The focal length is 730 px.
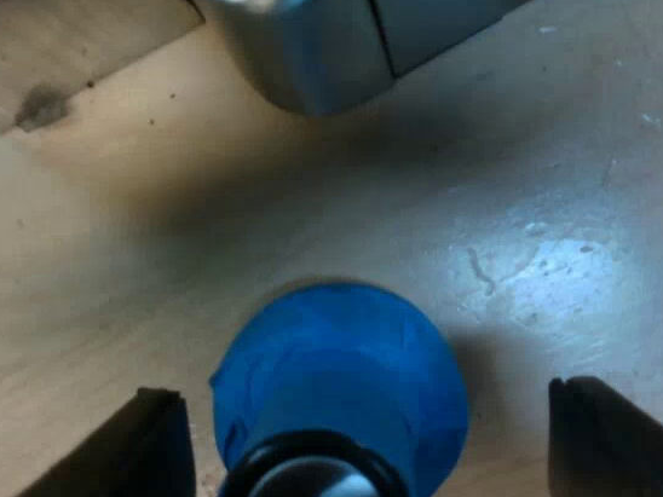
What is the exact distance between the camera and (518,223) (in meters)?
0.15

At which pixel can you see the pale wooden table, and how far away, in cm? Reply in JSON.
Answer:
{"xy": [583, 209], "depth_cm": 15.3}

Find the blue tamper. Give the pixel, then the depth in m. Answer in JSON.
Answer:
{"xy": [339, 391], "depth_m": 0.105}

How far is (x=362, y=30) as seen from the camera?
0.12 m

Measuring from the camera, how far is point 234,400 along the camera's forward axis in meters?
0.13

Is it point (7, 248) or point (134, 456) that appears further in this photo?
point (7, 248)

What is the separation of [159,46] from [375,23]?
58 millimetres

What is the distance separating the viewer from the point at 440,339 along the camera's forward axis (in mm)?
143

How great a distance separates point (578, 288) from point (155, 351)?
9.1 centimetres

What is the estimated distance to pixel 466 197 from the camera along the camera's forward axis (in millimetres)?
154

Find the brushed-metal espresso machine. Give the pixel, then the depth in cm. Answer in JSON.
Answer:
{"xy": [305, 28], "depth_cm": 11.1}

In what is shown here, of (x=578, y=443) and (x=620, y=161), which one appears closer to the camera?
(x=578, y=443)

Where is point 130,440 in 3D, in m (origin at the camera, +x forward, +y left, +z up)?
(0.097, 0.026, -0.025)

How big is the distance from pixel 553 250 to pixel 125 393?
9.6 cm

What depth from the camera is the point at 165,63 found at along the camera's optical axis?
0.16 m

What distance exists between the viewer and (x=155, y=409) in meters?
0.11

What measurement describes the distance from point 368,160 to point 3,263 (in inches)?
3.20

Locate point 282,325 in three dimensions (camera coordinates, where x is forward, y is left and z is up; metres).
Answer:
(0.134, 0.009, -0.014)

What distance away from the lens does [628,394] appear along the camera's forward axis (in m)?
0.15
